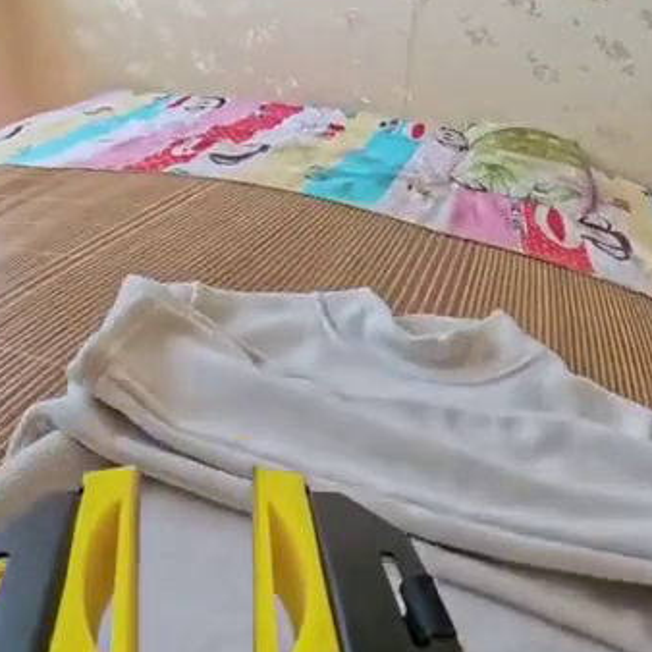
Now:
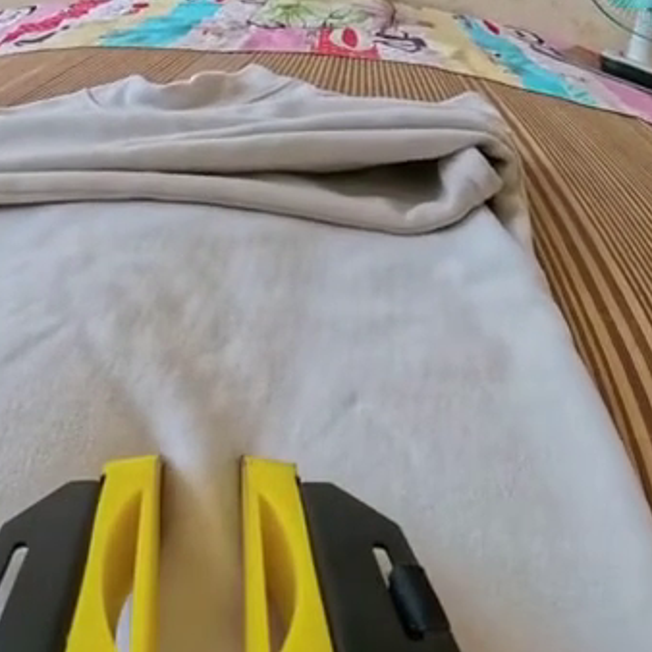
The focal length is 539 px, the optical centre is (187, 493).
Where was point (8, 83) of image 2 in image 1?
[216, 235]
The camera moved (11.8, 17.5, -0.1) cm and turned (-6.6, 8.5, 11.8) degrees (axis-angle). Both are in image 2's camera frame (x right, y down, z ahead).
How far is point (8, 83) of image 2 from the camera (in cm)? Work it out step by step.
In image 1: (216, 235)
Lens distortion: too large to triangulate
Depth by eye ~ 60.4 cm
